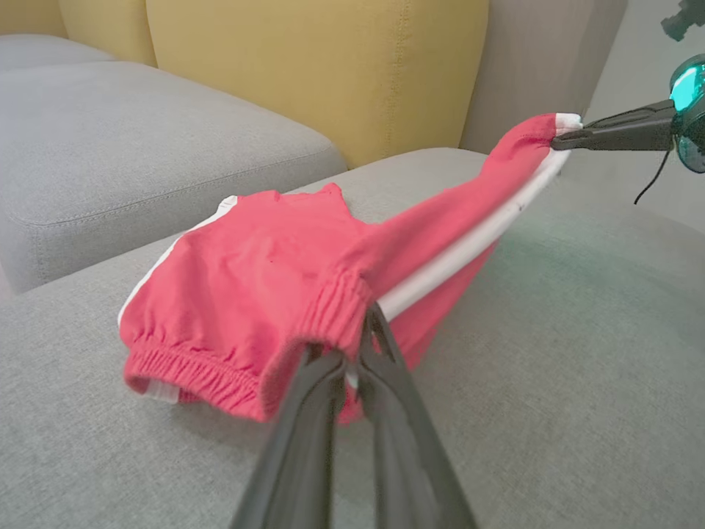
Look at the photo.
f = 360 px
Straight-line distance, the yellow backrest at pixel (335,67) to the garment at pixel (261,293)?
roughly 63.1 centimeters
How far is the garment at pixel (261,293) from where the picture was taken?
roughly 23.9 centimeters
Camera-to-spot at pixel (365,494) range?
roughly 16.3 centimeters
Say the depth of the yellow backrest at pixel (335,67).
roughly 71.9 centimeters
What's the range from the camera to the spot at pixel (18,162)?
roughly 52.0 centimeters
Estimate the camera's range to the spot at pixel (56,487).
roughly 15.4 centimeters
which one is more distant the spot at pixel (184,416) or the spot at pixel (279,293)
the spot at pixel (279,293)
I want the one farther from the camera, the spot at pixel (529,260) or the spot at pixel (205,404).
the spot at pixel (529,260)
